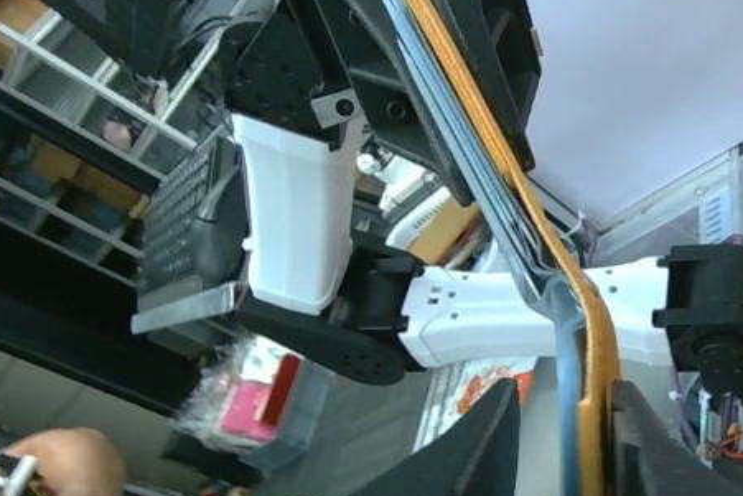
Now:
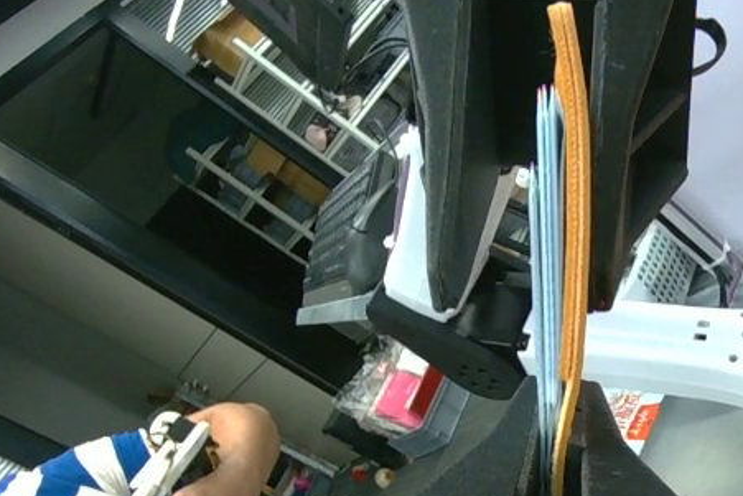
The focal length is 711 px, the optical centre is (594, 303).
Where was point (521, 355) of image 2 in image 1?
[403, 336]
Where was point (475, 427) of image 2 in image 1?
[337, 431]
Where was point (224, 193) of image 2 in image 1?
[6, 205]
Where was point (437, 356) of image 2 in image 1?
[314, 348]
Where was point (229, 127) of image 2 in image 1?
[4, 128]
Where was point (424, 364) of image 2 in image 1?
[271, 372]
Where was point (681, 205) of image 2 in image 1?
[534, 177]
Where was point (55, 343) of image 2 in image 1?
out of view
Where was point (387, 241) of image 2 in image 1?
[239, 229]
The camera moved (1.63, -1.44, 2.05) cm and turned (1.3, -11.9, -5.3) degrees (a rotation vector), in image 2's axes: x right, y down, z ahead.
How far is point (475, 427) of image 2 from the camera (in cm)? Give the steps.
In image 1: (337, 431)
Lens distortion: small
With the camera's turn undone = (337, 431) rotated by (-1.3, 11.9, 5.3) degrees = (483, 424)
Shift in x = 483 − 475 = 8 px, too small to triangulate
Estimated depth ≈ 335.4 cm
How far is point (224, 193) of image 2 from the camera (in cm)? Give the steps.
In image 1: (6, 205)
Lens distortion: too large to triangulate
Estimated depth ≈ 410.2 cm
